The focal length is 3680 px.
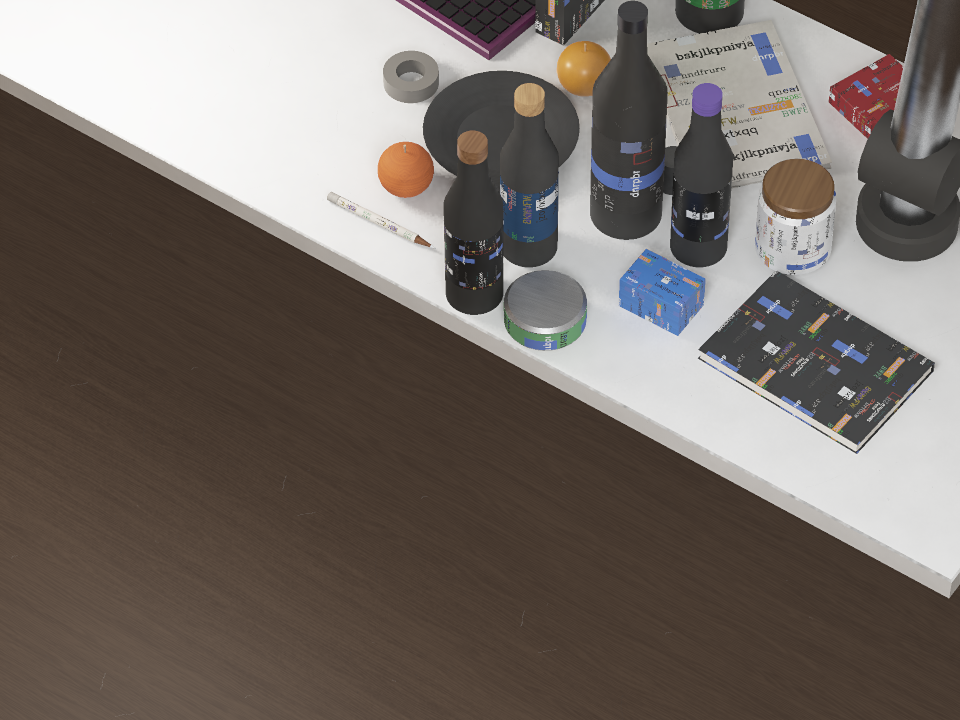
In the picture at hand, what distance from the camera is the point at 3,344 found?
14.946ft

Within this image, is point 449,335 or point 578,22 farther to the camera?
point 449,335

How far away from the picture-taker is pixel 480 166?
363.8cm

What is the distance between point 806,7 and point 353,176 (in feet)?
3.881

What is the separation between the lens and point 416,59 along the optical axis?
399.1 cm

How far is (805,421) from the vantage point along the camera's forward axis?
3.697 meters

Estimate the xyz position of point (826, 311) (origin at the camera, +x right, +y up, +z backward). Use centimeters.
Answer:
(35.4, 5.0, -376.8)

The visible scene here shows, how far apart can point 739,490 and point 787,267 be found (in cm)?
65.2

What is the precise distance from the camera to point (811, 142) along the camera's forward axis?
3.922m

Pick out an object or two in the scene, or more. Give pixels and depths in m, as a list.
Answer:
- jar (795, 217): 3.747 m

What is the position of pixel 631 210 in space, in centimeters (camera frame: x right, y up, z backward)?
(15.7, 15.5, -381.5)

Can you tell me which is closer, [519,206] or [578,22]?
[519,206]

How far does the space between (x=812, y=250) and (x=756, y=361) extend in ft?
0.468

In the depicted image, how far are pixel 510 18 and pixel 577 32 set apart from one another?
0.248 feet

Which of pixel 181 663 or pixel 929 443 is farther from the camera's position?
pixel 181 663

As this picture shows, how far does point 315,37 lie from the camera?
159.02 inches

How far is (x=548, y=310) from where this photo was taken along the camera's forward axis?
3746mm

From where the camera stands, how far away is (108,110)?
397.3 cm
